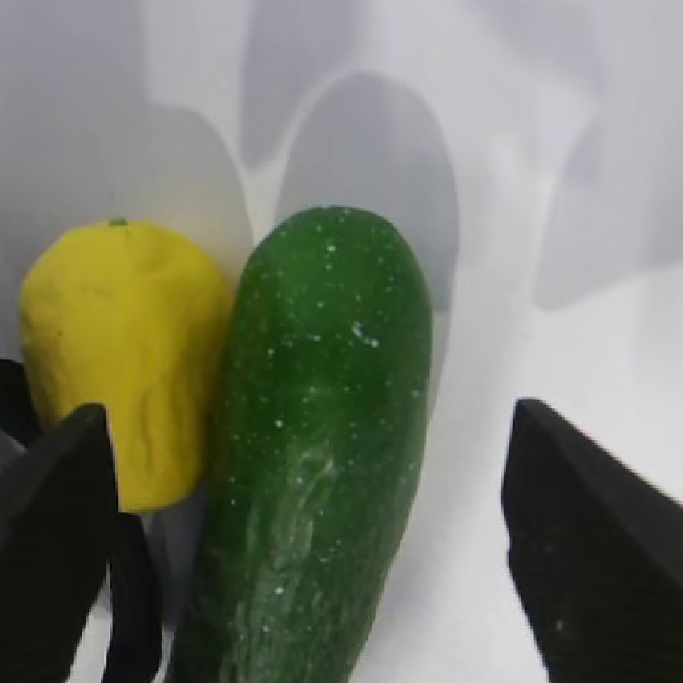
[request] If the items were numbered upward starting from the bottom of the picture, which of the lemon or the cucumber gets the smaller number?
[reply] the cucumber
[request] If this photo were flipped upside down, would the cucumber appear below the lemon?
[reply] no
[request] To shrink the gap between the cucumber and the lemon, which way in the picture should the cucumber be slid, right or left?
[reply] left
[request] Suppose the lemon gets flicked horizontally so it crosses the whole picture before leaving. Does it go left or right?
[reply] right
